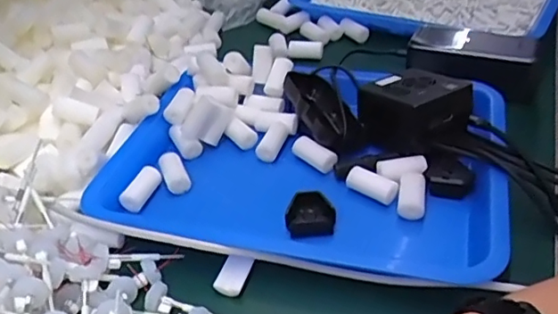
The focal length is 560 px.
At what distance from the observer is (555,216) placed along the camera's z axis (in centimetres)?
43.4

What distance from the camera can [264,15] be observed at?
2.497ft

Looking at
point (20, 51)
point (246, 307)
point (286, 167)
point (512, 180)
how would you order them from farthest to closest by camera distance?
point (20, 51), point (286, 167), point (512, 180), point (246, 307)

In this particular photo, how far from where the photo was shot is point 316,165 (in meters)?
0.503

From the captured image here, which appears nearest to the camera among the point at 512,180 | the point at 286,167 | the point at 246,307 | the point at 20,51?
the point at 246,307

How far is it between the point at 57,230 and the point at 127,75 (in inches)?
8.54

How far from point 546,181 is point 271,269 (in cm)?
22.8

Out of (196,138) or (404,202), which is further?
(196,138)

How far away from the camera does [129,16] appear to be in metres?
0.688

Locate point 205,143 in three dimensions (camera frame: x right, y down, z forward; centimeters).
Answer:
(-7.1, -1.3, 53.4)

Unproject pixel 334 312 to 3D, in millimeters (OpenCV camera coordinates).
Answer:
(40, 111, 399)

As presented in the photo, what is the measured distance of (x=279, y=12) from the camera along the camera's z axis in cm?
76.2

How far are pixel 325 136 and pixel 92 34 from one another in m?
0.307

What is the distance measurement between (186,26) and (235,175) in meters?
0.272

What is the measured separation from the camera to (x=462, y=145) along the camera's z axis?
474mm

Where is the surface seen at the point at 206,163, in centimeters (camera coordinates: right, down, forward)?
(-6.9, 0.6, 53.1)

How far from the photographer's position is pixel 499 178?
17.35 inches

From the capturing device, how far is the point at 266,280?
1.338ft

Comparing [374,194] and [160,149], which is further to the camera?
[160,149]

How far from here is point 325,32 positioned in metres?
0.715

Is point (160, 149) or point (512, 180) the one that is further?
point (160, 149)

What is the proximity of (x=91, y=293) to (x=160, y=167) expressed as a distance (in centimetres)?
15.0

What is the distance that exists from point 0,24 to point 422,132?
1.518 ft
